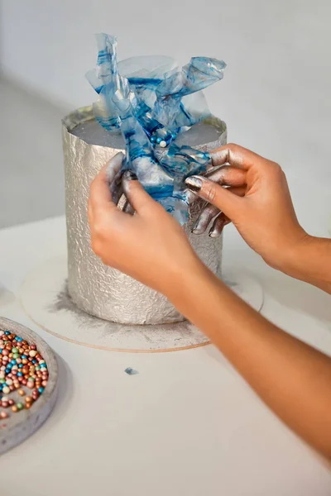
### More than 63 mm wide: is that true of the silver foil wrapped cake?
yes

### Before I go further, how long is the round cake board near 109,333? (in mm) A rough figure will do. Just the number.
240

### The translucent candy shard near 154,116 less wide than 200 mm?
yes

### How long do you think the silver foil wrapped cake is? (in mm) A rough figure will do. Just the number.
253

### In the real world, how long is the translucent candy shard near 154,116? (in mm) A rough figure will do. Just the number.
184

